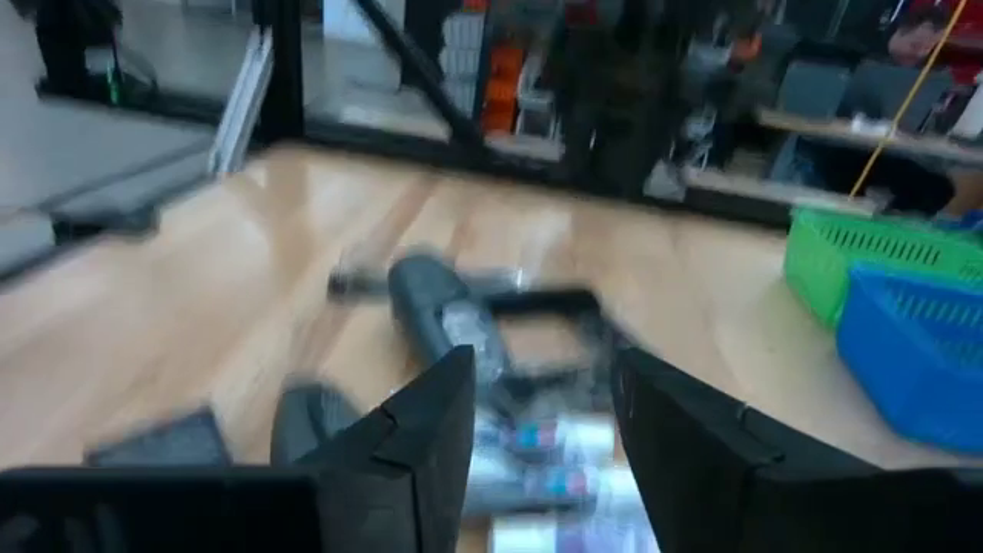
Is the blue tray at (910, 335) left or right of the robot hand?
right
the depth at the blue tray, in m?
0.271 m
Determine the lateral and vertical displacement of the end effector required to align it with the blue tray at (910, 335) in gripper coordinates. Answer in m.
right 0.218 m, down 0.068 m
